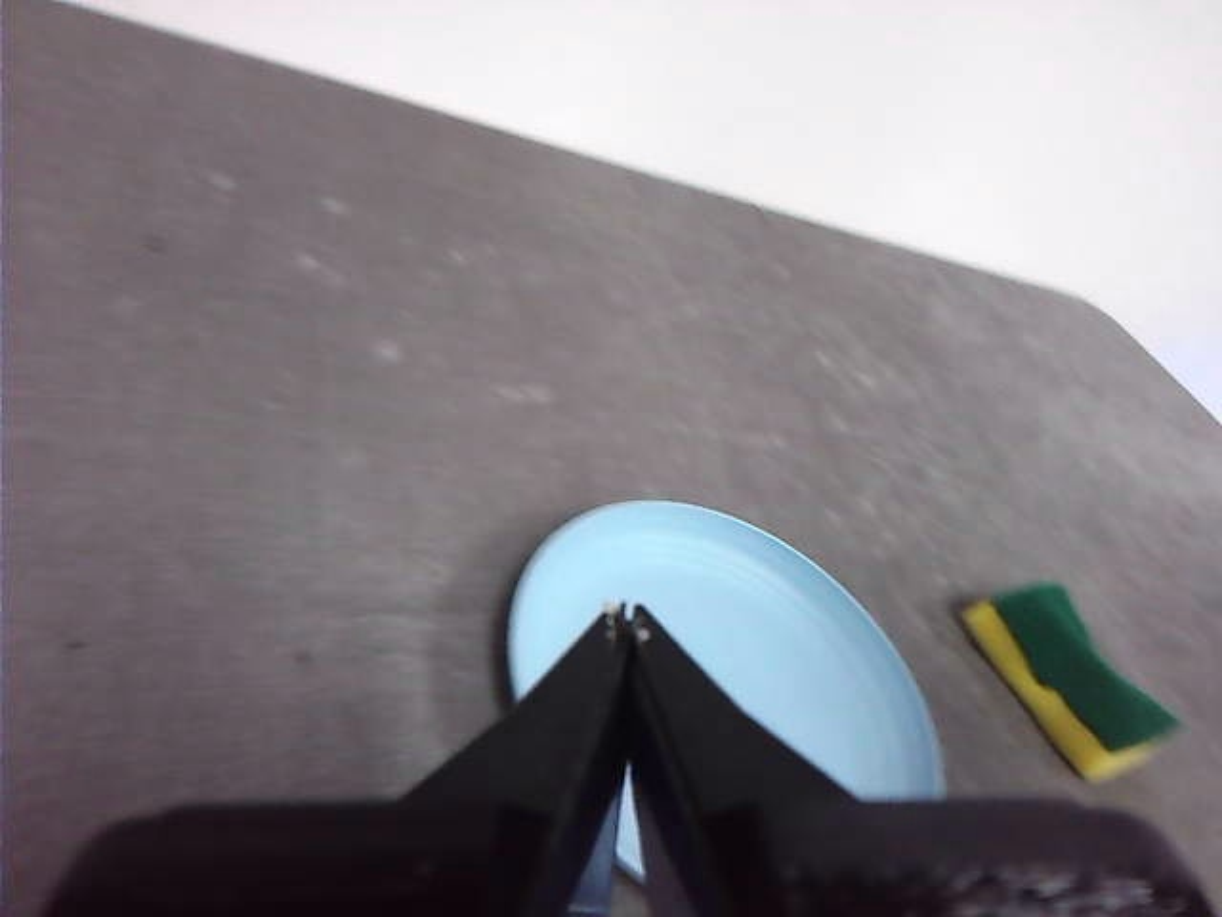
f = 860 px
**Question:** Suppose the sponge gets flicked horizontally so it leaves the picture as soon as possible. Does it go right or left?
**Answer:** Right

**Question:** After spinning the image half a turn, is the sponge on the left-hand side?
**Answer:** Yes

